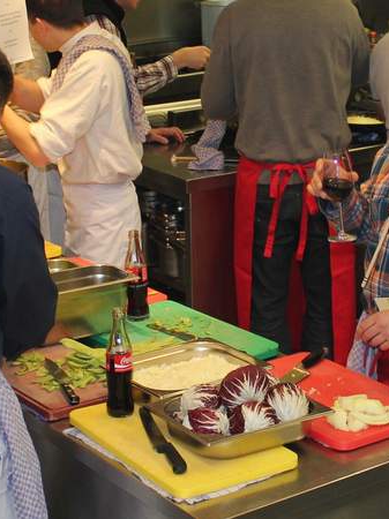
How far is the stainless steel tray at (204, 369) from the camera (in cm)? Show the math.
Endpoints: (134, 388), (253, 357)
Physical span ≈ 31.7 cm
Span in pixels = √((253 - 134)² + (388 - 357)²) = 123 px
Focal length ≈ 1140 px
Depth = focal length × physical span / span in pixels = 1140 × 31.7 / 123 = 293.8 cm
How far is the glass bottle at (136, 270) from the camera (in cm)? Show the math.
Endpoints: (133, 230), (137, 320)
Physical span ≈ 26.4 cm
Span in pixels = √((137 - 133)² + (320 - 230)²) = 90 px
Depth = focal length × physical span / span in pixels = 1140 × 26.4 / 90 = 334.4 cm
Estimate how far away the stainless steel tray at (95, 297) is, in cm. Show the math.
Endpoints: (52, 278), (131, 278)
Physical span ≈ 22.0 cm
Span in pixels = 131 - 52 = 79 px
Depth = focal length × physical span / span in pixels = 1140 × 22.0 / 79 = 317.5 cm
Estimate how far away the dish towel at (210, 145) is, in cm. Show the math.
Endpoints: (208, 120), (208, 170)
Physical span ≈ 21.9 cm
Span in pixels = 170 - 120 = 50 px
Depth = focal length × physical span / span in pixels = 1140 × 21.9 / 50 = 499.3 cm
